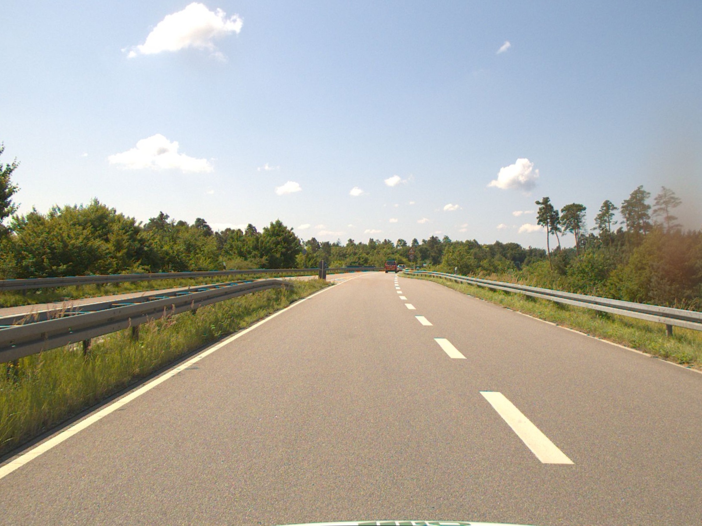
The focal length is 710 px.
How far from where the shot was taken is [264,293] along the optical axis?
2418cm

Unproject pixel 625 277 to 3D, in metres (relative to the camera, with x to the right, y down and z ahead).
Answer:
(28.08, 1.45, 71.35)

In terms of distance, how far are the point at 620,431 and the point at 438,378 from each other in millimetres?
3191

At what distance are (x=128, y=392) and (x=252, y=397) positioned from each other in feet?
4.88

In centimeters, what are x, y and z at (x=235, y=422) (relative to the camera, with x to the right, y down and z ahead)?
(-109, 143, 672)

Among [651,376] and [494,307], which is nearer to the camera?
[651,376]

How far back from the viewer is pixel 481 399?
26.0 ft

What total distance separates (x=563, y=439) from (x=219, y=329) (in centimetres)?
923

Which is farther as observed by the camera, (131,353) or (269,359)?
(269,359)

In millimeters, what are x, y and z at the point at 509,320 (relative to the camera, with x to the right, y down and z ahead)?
(4350, 1495, 19305)

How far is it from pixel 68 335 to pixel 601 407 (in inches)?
232

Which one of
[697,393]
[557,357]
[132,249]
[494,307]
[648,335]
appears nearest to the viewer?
[697,393]

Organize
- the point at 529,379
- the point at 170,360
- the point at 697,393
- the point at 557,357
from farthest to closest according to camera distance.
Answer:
1. the point at 557,357
2. the point at 170,360
3. the point at 529,379
4. the point at 697,393

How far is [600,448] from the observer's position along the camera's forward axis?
599 centimetres

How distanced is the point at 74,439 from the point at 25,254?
31.0 m

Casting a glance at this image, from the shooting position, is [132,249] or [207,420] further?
[132,249]

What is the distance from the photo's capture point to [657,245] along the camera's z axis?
6481 cm

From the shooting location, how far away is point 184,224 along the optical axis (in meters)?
63.1

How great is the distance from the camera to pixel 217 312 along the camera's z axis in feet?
49.5

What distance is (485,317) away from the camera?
20.3 m

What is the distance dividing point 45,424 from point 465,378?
5179 mm

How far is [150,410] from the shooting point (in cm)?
723

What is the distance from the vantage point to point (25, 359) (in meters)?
7.50
